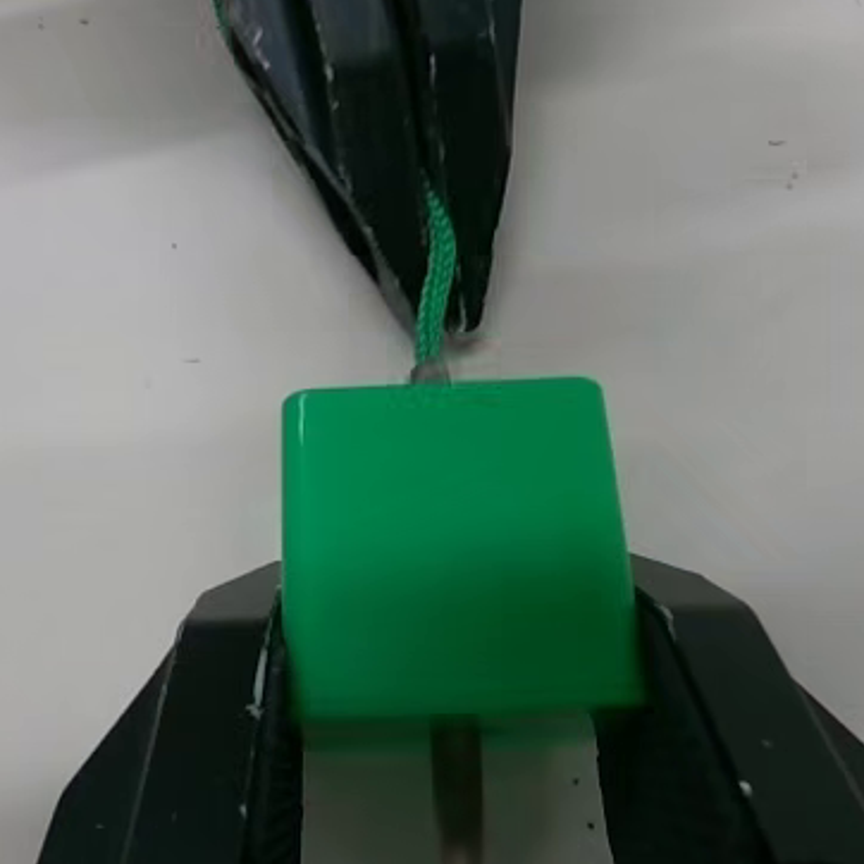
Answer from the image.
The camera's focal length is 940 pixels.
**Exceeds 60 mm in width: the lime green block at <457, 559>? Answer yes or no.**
no

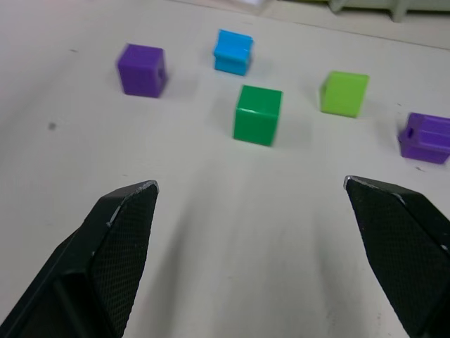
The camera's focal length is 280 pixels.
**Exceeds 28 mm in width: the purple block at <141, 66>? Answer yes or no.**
yes

